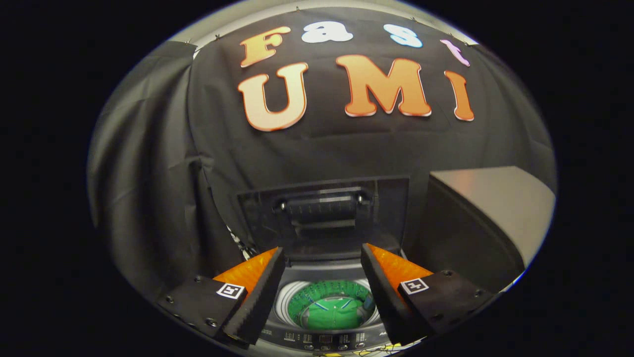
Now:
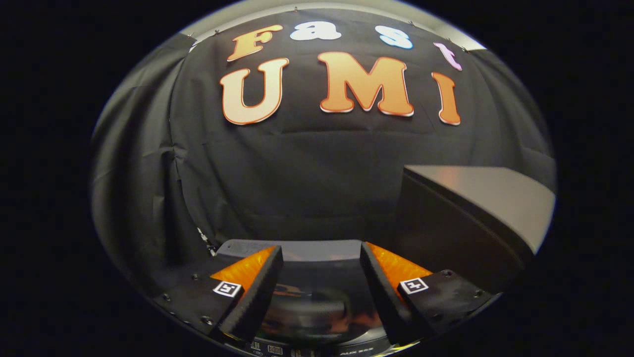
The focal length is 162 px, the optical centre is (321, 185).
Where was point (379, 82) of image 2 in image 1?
[397, 84]
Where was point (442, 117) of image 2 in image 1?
[457, 114]
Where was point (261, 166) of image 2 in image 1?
[293, 170]
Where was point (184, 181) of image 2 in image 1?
[213, 189]
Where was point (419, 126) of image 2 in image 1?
[437, 124]
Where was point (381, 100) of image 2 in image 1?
[401, 102]
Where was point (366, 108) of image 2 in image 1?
[388, 110]
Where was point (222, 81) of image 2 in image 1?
[240, 88]
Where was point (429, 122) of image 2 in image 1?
[446, 120]
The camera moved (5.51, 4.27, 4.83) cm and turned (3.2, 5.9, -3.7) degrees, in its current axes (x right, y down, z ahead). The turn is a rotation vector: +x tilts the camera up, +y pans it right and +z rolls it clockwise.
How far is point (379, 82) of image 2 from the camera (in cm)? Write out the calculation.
Match in image 1: (397, 84)
Lens distortion: too large to triangulate
Estimated depth ~ 47.6 cm
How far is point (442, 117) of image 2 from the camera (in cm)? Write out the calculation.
Match in image 1: (457, 114)
Lens distortion: too large to triangulate
Estimated depth ~ 51.1 cm
